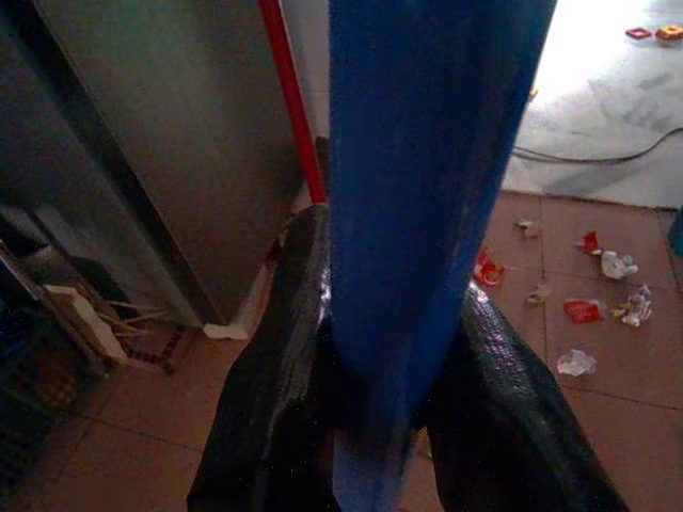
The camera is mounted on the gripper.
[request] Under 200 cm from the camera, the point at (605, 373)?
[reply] Yes.
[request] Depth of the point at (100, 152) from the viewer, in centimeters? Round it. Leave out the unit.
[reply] 58
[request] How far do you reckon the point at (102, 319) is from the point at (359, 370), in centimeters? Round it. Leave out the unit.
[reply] 92
